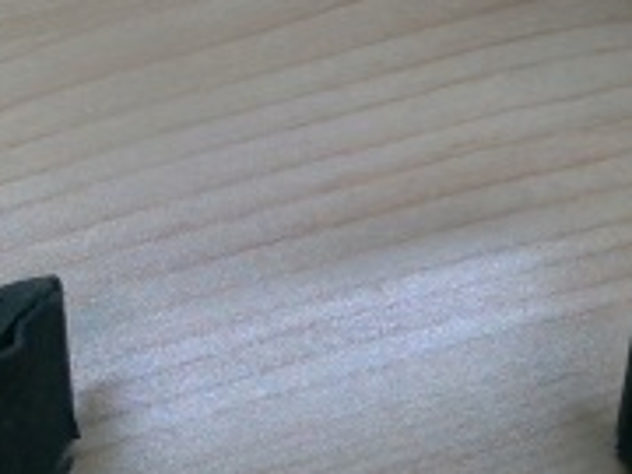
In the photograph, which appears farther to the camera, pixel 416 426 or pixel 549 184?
pixel 549 184

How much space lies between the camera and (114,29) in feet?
0.466

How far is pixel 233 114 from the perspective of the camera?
0.133 meters

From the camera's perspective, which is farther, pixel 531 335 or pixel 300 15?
pixel 300 15

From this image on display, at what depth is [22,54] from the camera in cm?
13.8

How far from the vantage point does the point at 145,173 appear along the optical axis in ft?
0.411

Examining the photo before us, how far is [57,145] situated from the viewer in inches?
5.01

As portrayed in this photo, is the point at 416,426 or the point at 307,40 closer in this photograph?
the point at 416,426

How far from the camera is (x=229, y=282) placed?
11.6 centimetres

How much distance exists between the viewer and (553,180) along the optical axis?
0.422ft

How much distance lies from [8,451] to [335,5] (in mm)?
106

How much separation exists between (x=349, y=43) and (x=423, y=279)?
0.164 ft

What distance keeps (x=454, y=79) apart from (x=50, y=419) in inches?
3.64

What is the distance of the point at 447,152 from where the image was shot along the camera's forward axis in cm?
13.1

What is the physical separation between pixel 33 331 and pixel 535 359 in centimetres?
7.0

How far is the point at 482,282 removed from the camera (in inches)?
4.64

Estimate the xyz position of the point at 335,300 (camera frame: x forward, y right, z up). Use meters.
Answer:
(0.115, 0.003, -0.010)

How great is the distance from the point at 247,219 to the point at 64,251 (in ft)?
0.095

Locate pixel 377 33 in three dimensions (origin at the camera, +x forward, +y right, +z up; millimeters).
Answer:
(145, 11, 38)

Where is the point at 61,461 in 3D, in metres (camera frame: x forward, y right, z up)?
(0.091, -0.031, -0.028)
